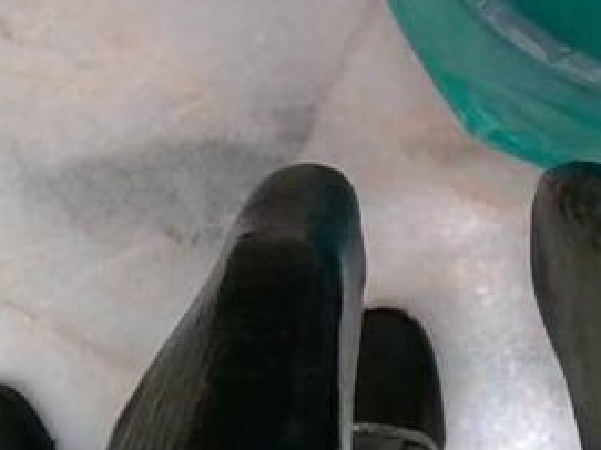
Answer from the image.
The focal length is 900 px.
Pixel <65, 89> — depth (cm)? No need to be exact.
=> Around 68 cm.
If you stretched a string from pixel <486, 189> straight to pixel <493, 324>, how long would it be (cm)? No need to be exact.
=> Around 9 cm.
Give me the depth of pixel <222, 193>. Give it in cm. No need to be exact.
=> Around 66 cm.
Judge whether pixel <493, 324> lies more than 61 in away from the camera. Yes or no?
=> No.
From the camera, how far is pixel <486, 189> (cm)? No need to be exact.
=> Around 63 cm.
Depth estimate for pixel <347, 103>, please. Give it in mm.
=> Around 645 mm.
